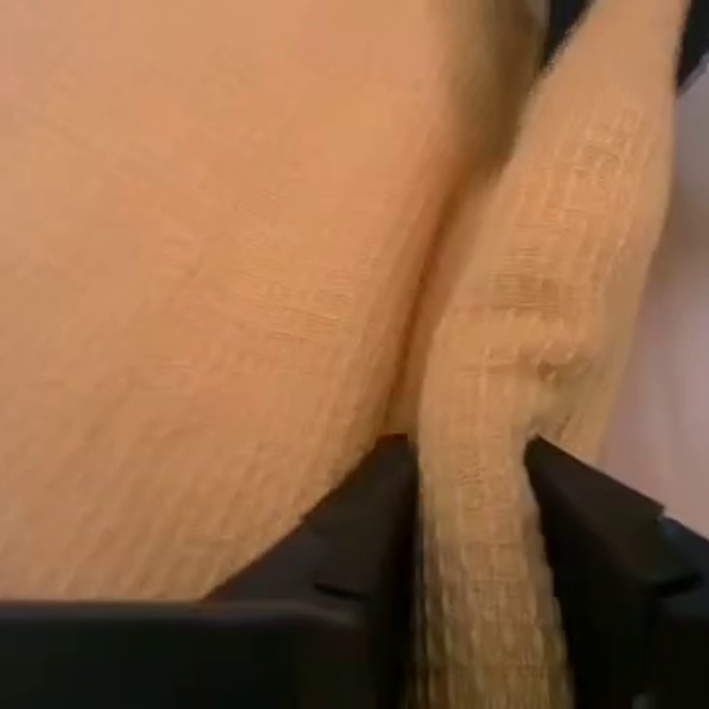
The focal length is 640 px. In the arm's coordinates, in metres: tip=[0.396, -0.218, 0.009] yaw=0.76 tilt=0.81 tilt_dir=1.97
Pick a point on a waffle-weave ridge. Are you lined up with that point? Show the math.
Waffle-weave ridge: pixel (481, 532)
Spot straight below the gripper: (456, 472)
Error right in the image ≈ -0.003 m
Error up in the image ≈ -0.012 m
Image right, in the arm's axes = (cos(yaw), sin(yaw)) = (cos(0.76), sin(0.76)) = (0.725, 0.689)
Image up, in the arm's axes = (-sin(yaw), cos(yaw)) = (-0.689, 0.725)
Move = error right * image right + error up * image up = -0.003 * (0.725, 0.689) + (-0.012) * (-0.689, 0.725) = (0.006, -0.011) m
Target = tip + move = (0.396, -0.218) + (0.006, -0.011) = (0.402, -0.229) m
Distance to move = sqrt(0.006^2 + (-0.011)^2) = 0.013 m
Lined up (within 0.02 m)? 0.013 < 0.02, so yes
